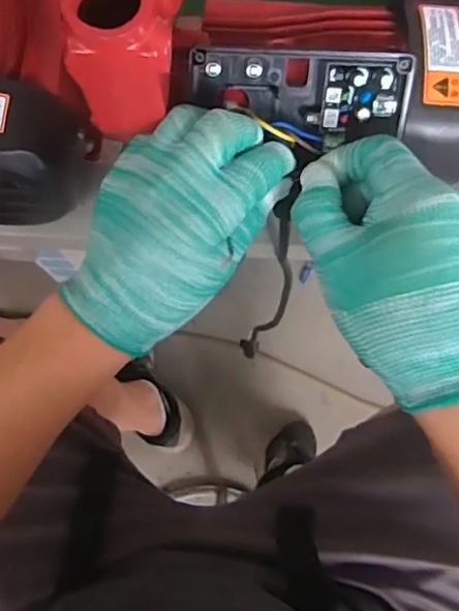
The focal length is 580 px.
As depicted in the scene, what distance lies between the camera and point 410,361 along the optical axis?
28.1 cm

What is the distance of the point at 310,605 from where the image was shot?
447 millimetres

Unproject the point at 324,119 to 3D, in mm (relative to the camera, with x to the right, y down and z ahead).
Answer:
(56, -110, 328)

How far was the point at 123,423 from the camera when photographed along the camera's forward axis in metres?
1.002

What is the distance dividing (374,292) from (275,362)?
87.6 cm

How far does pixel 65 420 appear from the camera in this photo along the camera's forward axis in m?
0.340

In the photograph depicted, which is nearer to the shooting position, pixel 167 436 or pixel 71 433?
pixel 71 433

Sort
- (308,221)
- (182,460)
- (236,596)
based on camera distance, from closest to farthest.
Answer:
(308,221) → (236,596) → (182,460)

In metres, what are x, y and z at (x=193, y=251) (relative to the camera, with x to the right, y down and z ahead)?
(-0.019, -0.029, 0.297)

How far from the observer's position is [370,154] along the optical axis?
295mm

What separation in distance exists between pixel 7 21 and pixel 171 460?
942 mm

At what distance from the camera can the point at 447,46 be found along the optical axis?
324 mm

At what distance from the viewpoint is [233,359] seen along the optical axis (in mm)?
1151

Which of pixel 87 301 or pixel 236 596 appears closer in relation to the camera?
pixel 87 301

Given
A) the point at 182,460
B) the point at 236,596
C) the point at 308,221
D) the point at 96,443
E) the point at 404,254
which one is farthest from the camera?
the point at 182,460

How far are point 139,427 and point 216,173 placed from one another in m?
0.777

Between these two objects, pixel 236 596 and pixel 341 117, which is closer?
pixel 341 117

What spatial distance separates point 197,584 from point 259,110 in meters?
0.321

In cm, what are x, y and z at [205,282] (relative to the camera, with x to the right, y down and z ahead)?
(-1.3, -1.4, 31.7)

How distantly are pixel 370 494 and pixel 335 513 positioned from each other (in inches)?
1.46

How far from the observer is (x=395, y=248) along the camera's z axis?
27.4 cm

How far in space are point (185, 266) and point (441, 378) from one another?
5.37 inches

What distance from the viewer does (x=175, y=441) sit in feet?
3.420
